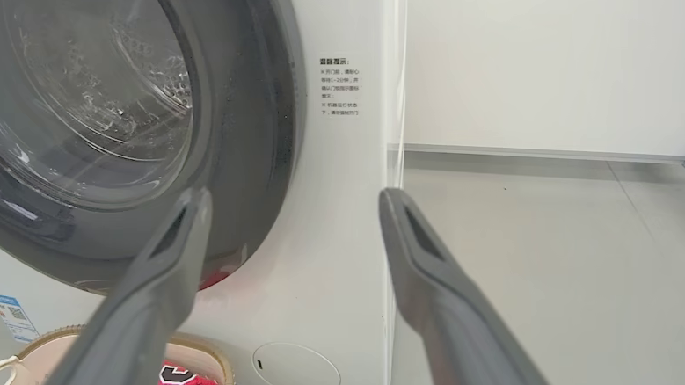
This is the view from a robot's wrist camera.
Question: Tell me the distance from the viewpoint to point (276, 353). Measure in inches. Number only.
Answer: 19.8

Question: Tell me the distance from the viewpoint to point (15, 318). Measure in inches. Number only.
Answer: 22.7

Question: Tell me the distance from the viewpoint to point (287, 131). Measure in inches. Number only.
Answer: 11.5

